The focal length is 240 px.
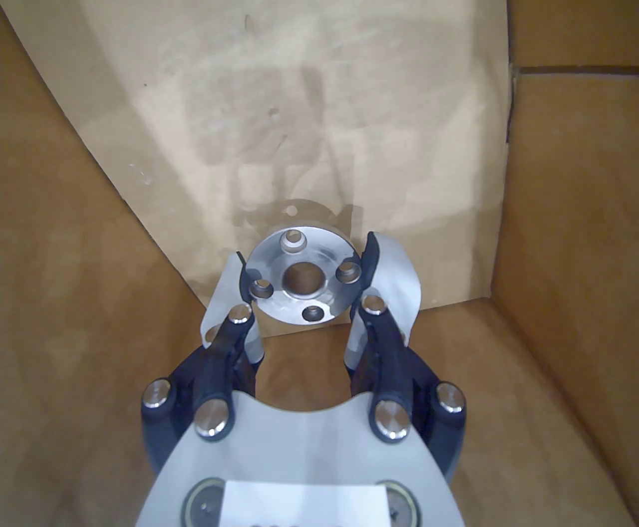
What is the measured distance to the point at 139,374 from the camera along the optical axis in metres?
0.124

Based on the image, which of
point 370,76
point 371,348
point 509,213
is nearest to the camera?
point 371,348

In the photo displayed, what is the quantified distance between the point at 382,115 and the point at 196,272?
0.154 meters

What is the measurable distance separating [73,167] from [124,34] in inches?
2.75

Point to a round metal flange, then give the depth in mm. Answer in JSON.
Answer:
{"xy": [322, 259], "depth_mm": 112}

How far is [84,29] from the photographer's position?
0.092 metres

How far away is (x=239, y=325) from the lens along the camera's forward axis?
3.40 inches

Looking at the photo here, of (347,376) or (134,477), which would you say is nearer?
(134,477)

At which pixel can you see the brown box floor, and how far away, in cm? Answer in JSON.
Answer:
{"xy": [349, 125], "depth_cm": 11.3}

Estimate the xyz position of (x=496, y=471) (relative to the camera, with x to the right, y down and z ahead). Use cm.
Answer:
(9.6, 10.8, 10.7)

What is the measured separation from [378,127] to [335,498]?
13.3 centimetres

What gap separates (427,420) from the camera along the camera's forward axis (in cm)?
6.5

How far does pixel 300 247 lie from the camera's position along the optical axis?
0.360ft

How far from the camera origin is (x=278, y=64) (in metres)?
0.100

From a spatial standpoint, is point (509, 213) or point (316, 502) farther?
point (509, 213)

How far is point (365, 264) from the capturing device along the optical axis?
0.375 ft

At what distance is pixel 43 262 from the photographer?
9.5cm

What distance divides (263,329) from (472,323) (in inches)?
6.51

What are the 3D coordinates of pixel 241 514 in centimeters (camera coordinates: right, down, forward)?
(-1.2, 4.8, 4.1)

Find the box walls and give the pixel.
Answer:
(563, 199)
